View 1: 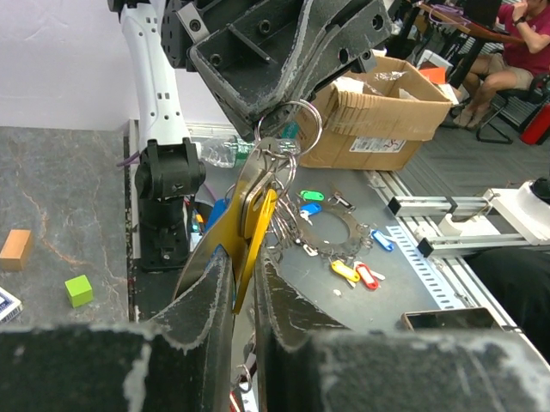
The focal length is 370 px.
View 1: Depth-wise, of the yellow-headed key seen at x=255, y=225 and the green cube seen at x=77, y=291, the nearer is the yellow-headed key.
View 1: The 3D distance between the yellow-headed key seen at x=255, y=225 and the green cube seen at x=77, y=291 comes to 39.3 centimeters.
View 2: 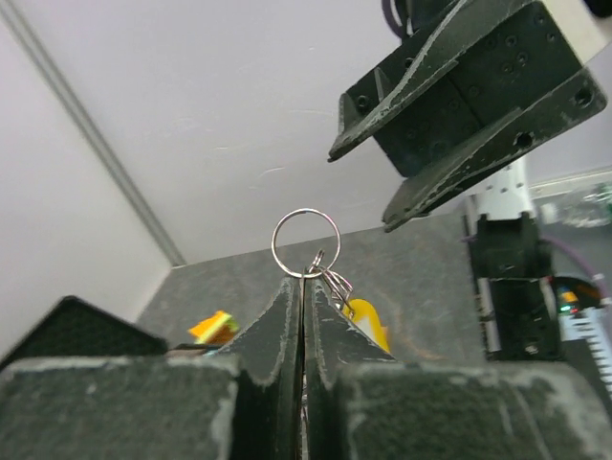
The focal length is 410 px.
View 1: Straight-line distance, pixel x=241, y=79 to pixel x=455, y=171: 303.0 centimeters.
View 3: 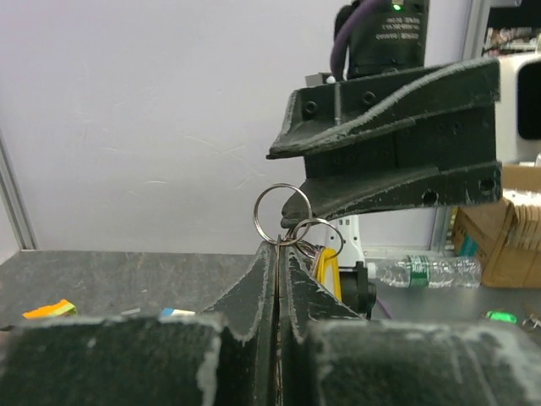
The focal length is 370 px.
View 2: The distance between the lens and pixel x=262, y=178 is 89.2 centimeters.
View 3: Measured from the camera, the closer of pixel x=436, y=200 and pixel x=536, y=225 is pixel x=436, y=200.
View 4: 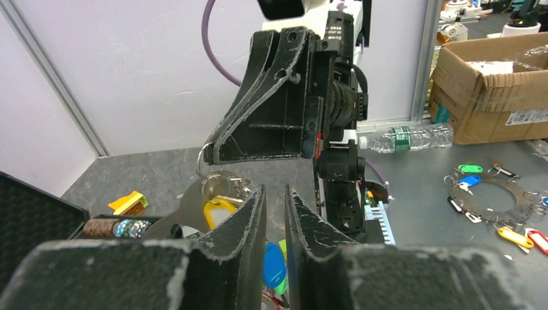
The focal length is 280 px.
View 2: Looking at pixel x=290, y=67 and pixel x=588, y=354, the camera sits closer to pixel x=588, y=354.
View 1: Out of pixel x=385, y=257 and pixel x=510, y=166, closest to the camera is pixel x=385, y=257.
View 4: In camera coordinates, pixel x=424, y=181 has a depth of 61.1 centimeters.
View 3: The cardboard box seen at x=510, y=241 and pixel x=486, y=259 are 6.5 centimeters apart.
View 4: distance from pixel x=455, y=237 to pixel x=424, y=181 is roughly 14.9 centimeters
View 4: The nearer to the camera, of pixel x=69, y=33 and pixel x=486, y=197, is pixel x=486, y=197.
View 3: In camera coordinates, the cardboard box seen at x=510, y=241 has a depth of 64.5 centimeters.
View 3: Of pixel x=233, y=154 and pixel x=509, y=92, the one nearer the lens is pixel x=509, y=92.
